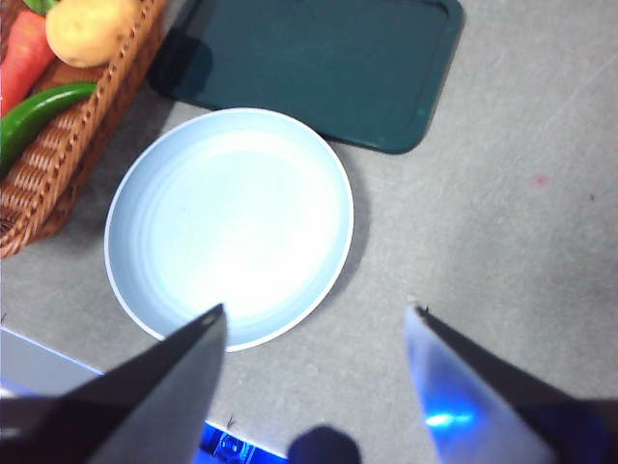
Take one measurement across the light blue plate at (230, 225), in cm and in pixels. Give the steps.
Physical span ≈ 18.9 cm
Opposite edges: (110, 206), (348, 248)
Apparent span = sqrt((348 - 110)^2 + (248 - 206)^2) = 242 px
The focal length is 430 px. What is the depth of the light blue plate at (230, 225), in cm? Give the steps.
Distance from the camera = focal length * physical span / apparent span = 430 * 18.9 / 242 = 33.6 cm
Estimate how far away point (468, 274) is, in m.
0.32
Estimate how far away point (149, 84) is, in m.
0.41
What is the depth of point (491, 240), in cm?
32.4
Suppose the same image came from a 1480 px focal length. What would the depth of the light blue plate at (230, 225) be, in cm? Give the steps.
Distance from the camera = focal length * physical span / apparent span = 1480 * 18.9 / 242 = 115.6 cm
